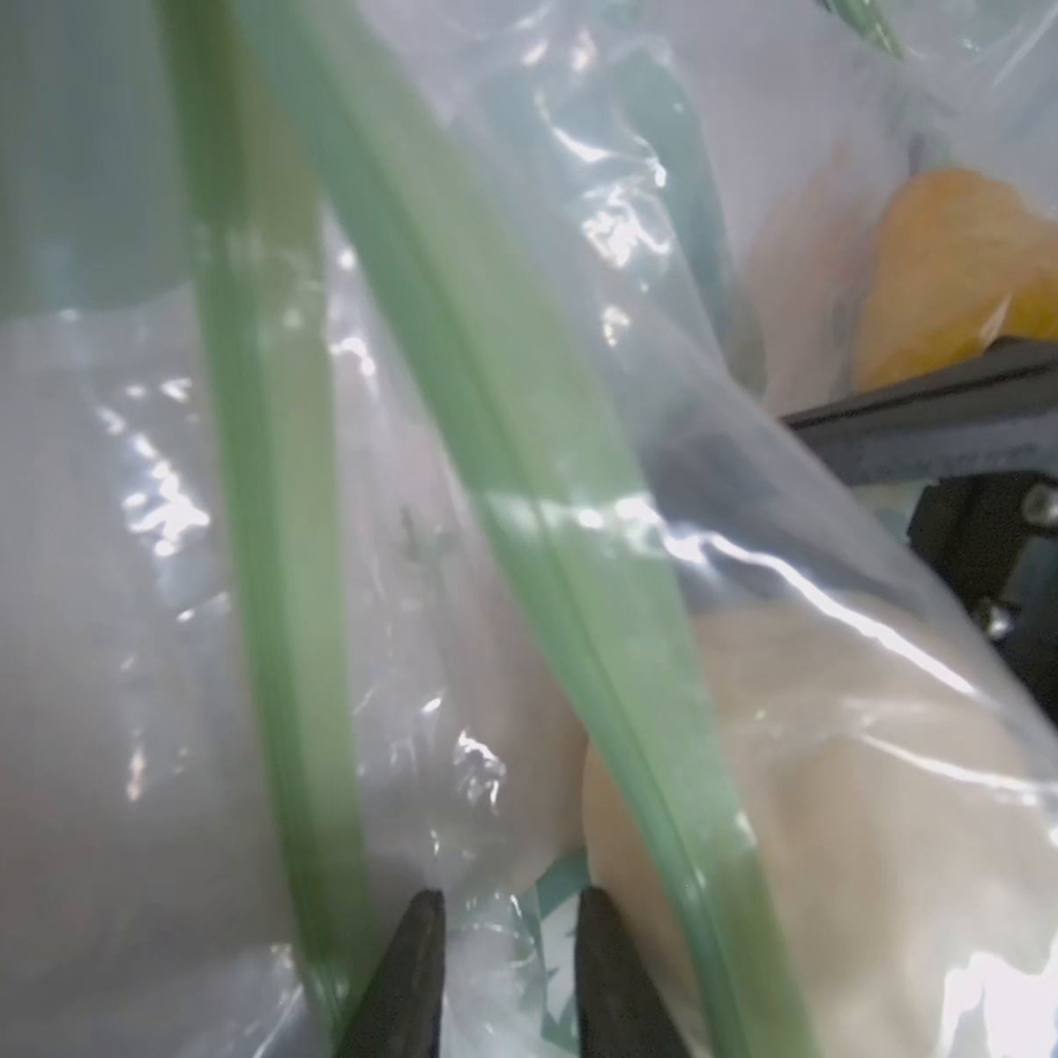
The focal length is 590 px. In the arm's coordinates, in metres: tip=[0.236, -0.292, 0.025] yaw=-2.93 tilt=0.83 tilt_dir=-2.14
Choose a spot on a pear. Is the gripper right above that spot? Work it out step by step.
Pear: at (868, 778)
Where the gripper would land: (422, 861)
Error right in the picture: about 0.034 m
Error up in the picture: about 0.019 m
Picture right, in the arm's axes = (cos(yaw), sin(yaw)) = (cos(-2.93), sin(-2.93)) = (-0.978, -0.210)
Picture up, in the arm's axes = (-sin(yaw), cos(yaw)) = (0.210, -0.978)
Move = error right * picture right + error up * picture up = 0.034 * (-0.978, -0.210) + 0.019 * (0.210, -0.978) = (-0.029, -0.026) m
Goal = tip + move = (0.236, -0.292) + (-0.029, -0.026) = (0.207, -0.318) m
Distance to move = sqrt((-0.029)^2 + (-0.026)^2) = 0.039 m
Lined up (within 0.02 m)? 0.039 >= 0.02, so no
